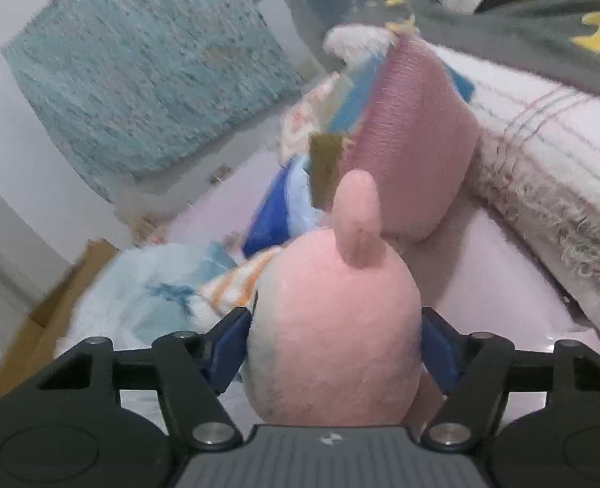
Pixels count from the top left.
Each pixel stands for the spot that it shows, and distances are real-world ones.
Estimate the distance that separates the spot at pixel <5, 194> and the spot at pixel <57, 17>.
0.89 meters
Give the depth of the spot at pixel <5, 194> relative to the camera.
1.48 meters
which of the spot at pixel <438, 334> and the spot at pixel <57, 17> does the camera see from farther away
The spot at pixel <57, 17>
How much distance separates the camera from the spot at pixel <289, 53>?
1.72 meters
